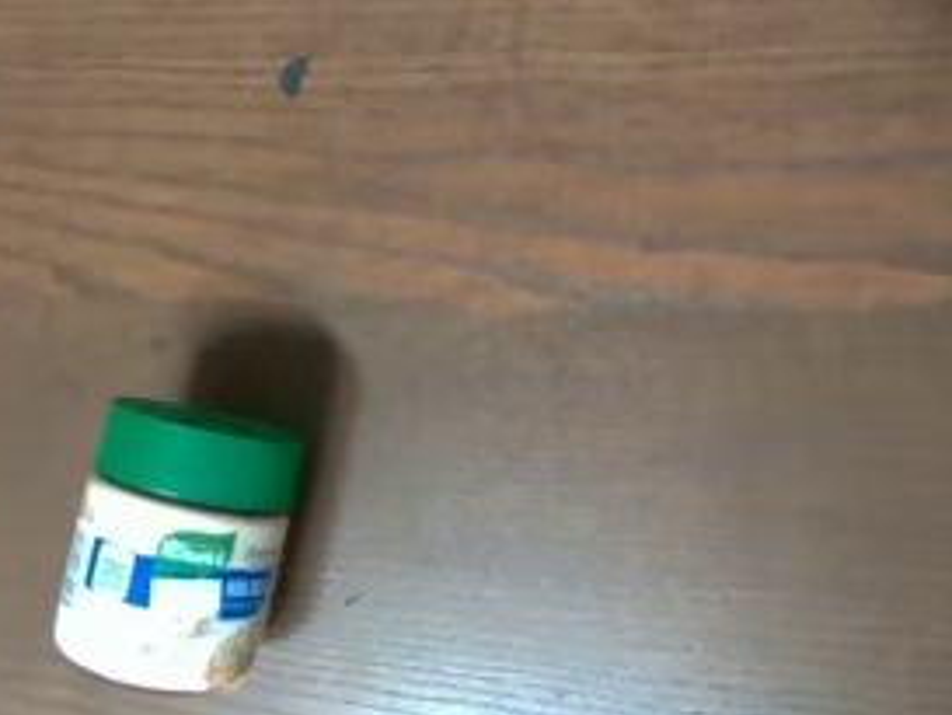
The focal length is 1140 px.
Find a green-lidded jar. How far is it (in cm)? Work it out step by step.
Pixel: (197, 469)
Edges: (77, 523), (273, 572)
Apparent size = √((273 − 77)² + (572 − 523)²) = 202 px
True size ≈ 6.3 cm
Distance from the camera = focal length × true size / apparent size = 1140 × 6.3 / 202 = 35.6 cm
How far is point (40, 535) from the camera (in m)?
0.434
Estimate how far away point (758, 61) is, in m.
0.372
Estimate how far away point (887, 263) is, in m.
0.356
